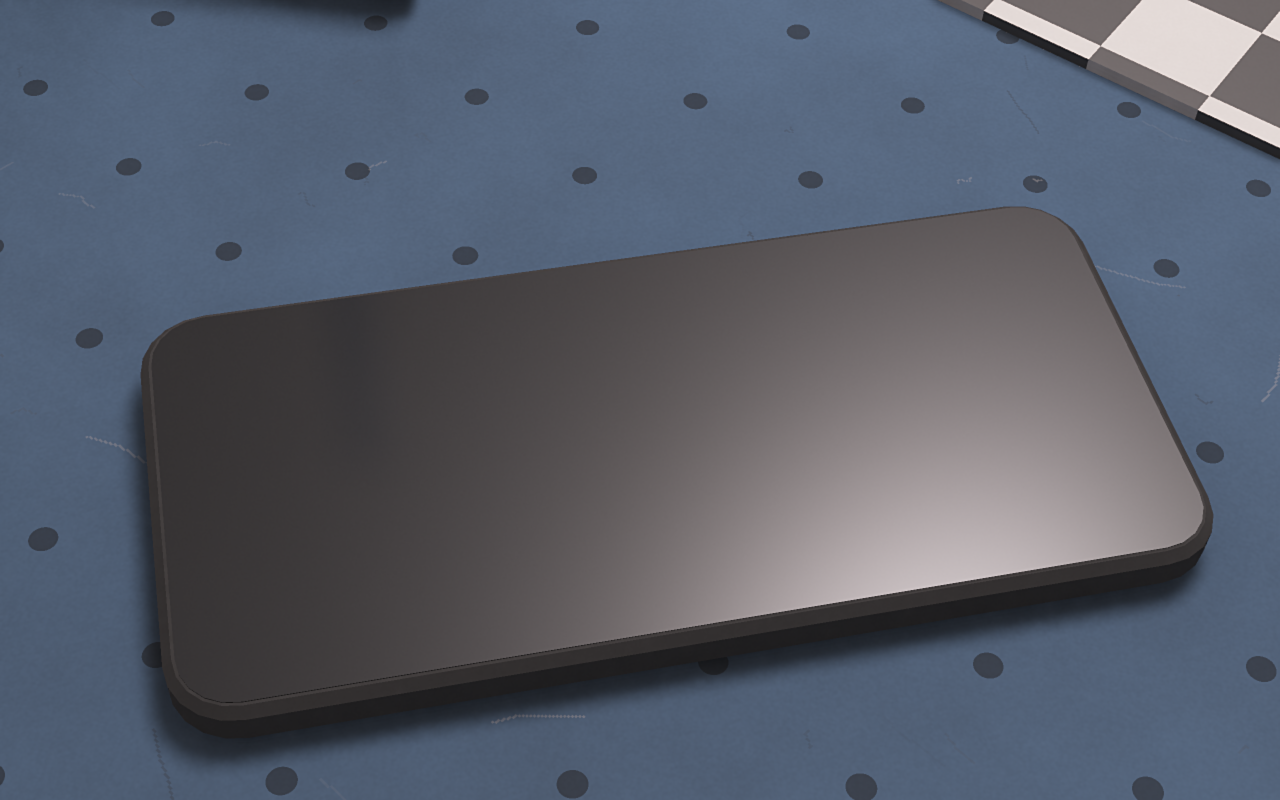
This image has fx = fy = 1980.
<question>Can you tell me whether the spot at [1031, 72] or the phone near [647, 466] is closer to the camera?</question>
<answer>The nearer one is the phone near [647, 466].</answer>
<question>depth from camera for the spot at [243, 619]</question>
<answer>Roughly 0.288 metres from the viewpoint.</answer>
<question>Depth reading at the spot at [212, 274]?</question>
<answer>I'd say 0.342 metres.</answer>
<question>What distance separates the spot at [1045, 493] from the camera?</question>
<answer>The camera is 0.307 metres from the spot at [1045, 493].</answer>
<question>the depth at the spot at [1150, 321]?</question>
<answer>Approximately 0.342 metres.</answer>
